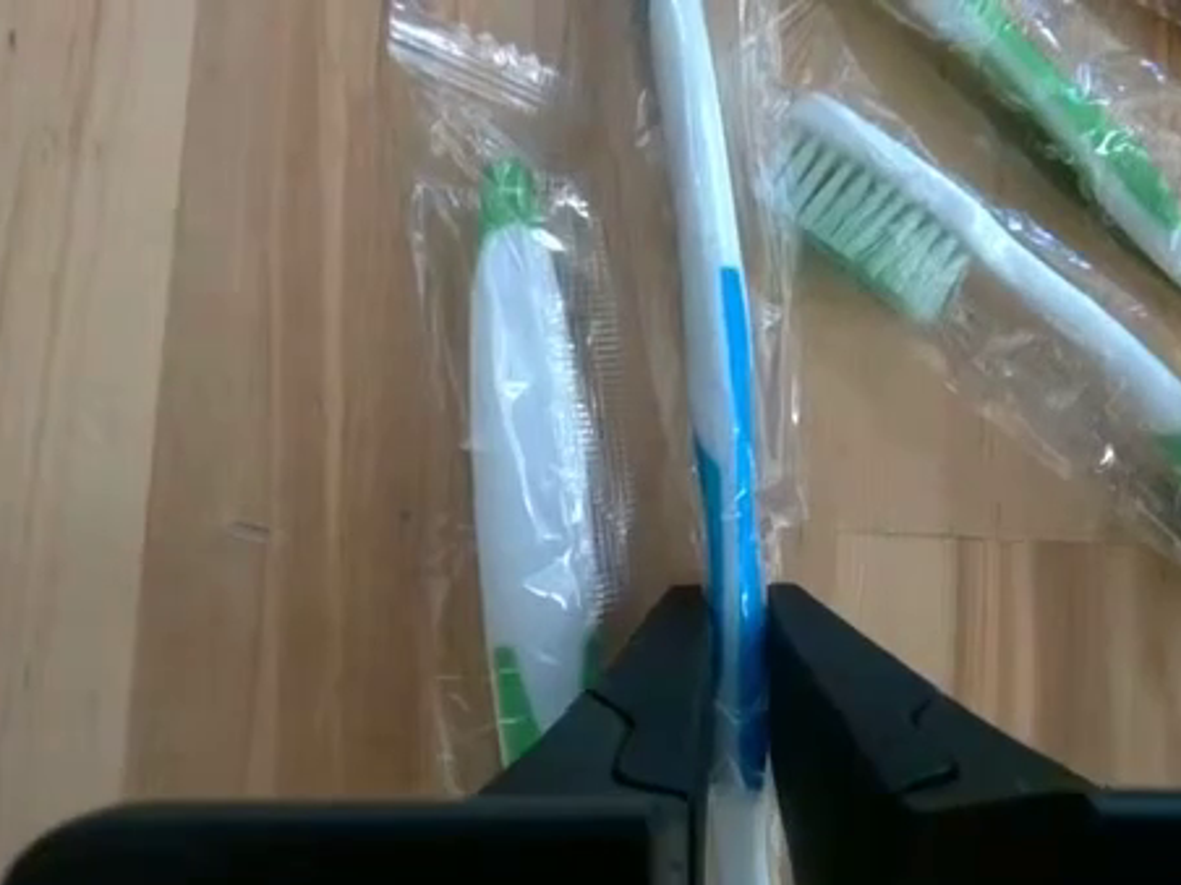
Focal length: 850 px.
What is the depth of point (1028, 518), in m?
0.12
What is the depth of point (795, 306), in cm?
11.1
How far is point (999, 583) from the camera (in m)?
0.12
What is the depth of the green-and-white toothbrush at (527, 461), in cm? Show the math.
Physical span: about 1.4 cm
Opposite edges: (471, 462), (589, 460)
Span in pixels = sqrt((589 - 471)^2 + (462 - 460)^2) = 118 px
Depth = focal length * physical span / span in pixels = 850 * 1.4 / 118 = 10.1 cm
